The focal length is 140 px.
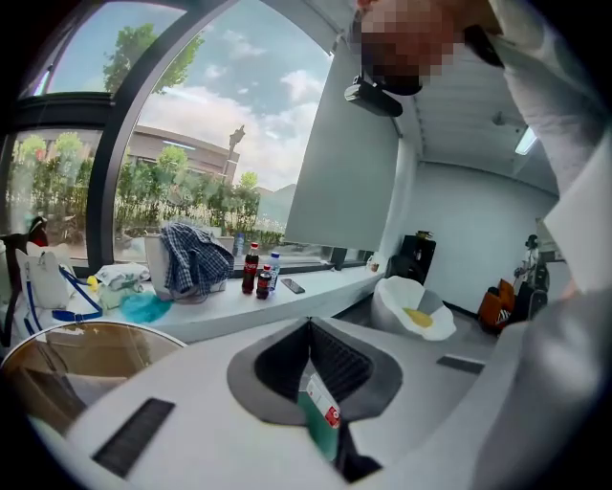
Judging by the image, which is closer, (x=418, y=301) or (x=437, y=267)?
(x=418, y=301)

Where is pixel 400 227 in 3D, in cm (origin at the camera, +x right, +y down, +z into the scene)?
(138.1, -27.9, 187.6)

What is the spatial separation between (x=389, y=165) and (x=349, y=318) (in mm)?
1856

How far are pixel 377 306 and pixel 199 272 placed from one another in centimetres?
124.5

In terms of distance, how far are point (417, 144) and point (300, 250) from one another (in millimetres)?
2702

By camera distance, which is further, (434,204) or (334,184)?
(434,204)

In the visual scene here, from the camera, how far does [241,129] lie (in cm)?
52.3

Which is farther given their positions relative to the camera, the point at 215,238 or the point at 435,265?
the point at 435,265

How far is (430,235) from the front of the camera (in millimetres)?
1853

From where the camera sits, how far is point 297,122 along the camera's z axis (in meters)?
0.664

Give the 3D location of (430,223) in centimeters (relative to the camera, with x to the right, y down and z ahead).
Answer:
(225.8, -41.4, 210.7)

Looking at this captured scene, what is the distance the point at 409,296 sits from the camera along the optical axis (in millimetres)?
1280

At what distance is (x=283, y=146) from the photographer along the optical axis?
674 millimetres

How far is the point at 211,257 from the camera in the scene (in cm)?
46.1

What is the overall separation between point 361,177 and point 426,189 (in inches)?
81.96

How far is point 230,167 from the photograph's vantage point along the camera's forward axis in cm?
56.7

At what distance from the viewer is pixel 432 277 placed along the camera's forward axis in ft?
6.655

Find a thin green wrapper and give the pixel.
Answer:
(320, 421)
